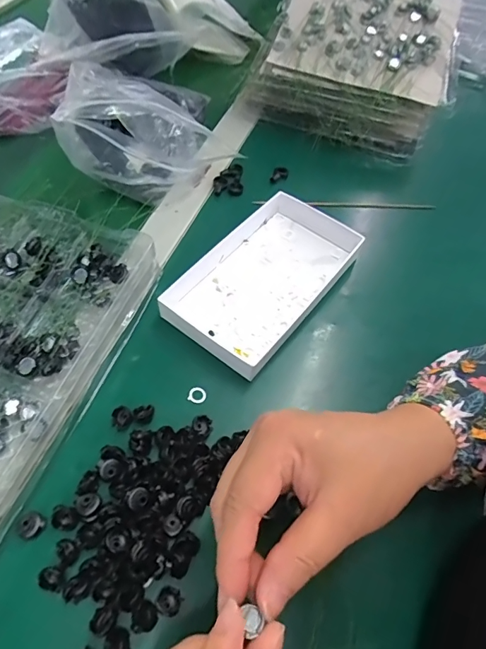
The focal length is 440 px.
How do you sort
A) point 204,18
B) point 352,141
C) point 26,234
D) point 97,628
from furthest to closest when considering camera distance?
point 204,18
point 352,141
point 26,234
point 97,628

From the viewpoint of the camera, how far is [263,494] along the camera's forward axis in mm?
187

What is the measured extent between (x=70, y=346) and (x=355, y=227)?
300 mm

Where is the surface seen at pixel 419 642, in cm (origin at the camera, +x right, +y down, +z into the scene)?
(10.3, 18.5, 25.3)

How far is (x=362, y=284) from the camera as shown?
1.378 feet

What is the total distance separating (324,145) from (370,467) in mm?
421

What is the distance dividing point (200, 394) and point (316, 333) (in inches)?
4.46

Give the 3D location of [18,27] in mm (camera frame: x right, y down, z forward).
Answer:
(-308, -405, 595)

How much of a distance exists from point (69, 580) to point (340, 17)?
1.981 ft

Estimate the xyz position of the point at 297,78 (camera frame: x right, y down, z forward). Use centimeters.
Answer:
(5.9, -26.8, 47.6)

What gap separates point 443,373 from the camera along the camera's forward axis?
25.8cm

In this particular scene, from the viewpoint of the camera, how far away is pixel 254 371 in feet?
1.12

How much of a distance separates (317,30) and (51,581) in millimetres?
577

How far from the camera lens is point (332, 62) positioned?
19.06 inches

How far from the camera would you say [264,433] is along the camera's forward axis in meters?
0.20

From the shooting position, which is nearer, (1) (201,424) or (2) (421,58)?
(1) (201,424)

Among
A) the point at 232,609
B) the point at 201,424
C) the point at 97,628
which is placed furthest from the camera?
the point at 201,424

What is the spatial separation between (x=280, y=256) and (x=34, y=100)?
0.36 m

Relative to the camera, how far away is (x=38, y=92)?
527 millimetres

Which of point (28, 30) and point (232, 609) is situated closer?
point (232, 609)

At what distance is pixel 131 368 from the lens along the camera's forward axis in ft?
1.15

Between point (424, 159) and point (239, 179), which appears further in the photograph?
point (424, 159)

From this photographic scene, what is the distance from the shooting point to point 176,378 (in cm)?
34.7
